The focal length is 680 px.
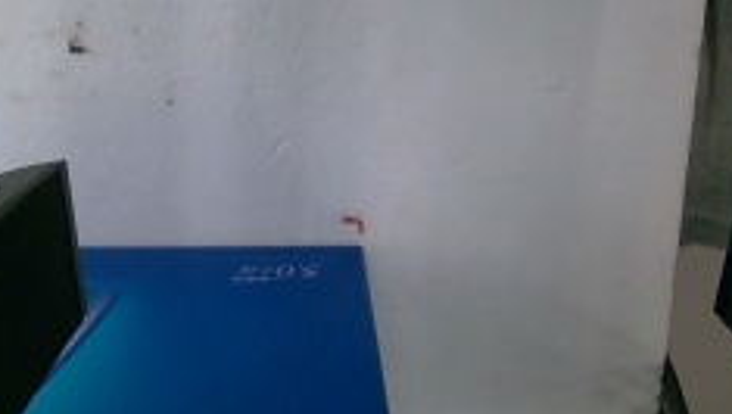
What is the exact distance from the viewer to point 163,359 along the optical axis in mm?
202

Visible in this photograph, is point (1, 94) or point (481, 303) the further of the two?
point (481, 303)

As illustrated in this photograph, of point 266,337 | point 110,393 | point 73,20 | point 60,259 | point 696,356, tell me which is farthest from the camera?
point 696,356

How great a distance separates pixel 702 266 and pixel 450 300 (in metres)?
0.831

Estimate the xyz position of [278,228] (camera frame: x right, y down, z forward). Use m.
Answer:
(-0.038, 0.009, 0.293)

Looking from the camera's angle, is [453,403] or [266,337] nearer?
[266,337]

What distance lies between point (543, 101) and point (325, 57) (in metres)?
0.093

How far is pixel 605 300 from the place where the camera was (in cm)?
31.4

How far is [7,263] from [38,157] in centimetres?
22.2

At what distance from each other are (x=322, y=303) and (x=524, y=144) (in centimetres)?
11.3

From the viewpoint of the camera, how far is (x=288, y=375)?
0.196m

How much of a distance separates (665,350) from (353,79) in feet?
0.636

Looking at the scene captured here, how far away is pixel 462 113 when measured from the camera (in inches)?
11.17

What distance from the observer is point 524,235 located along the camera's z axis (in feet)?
0.990

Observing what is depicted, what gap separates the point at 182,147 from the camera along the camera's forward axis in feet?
0.918

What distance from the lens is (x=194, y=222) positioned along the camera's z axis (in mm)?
289

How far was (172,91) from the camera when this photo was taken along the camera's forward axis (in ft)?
0.894

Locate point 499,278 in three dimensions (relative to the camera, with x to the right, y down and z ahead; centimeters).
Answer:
(6.0, 3.2, 30.7)

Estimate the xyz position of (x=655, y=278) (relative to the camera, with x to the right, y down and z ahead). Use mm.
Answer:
(131, 32, 313)

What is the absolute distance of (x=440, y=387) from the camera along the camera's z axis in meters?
0.321

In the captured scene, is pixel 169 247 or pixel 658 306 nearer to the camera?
pixel 169 247

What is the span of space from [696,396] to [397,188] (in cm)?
98.3

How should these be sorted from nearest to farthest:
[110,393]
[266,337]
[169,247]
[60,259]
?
1. [60,259]
2. [110,393]
3. [266,337]
4. [169,247]
